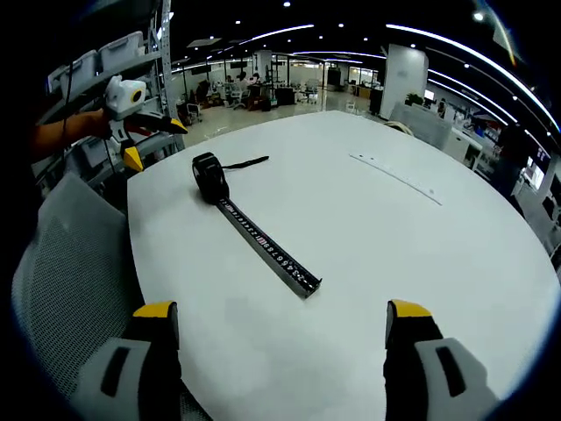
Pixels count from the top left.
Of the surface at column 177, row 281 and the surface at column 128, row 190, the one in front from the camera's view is the surface at column 177, row 281.
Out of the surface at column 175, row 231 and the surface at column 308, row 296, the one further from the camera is the surface at column 175, row 231.
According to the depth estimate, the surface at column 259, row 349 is 160 millimeters from the camera.
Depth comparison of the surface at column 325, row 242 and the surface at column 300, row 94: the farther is the surface at column 300, row 94.
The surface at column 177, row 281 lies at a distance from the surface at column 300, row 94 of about 6050 millimeters.
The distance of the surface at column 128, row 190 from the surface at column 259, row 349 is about 540 millimeters.
